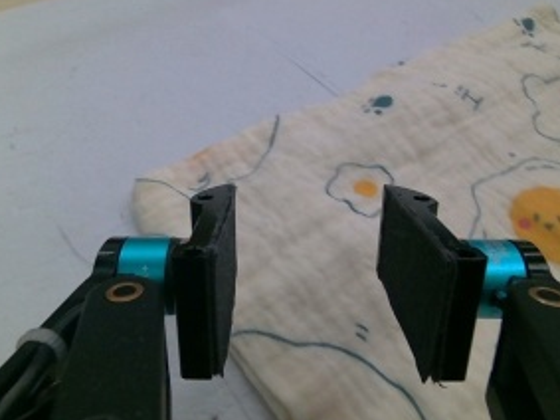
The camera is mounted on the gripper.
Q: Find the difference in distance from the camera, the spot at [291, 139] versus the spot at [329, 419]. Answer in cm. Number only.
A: 7.3
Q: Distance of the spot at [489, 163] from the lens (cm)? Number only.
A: 19.7
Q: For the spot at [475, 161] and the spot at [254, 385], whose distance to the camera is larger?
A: spot at [475, 161]
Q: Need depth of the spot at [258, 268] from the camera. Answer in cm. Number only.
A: 15.9
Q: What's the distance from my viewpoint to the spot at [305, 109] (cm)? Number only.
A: 21.6
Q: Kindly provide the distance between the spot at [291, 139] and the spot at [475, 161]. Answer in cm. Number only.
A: 8.5
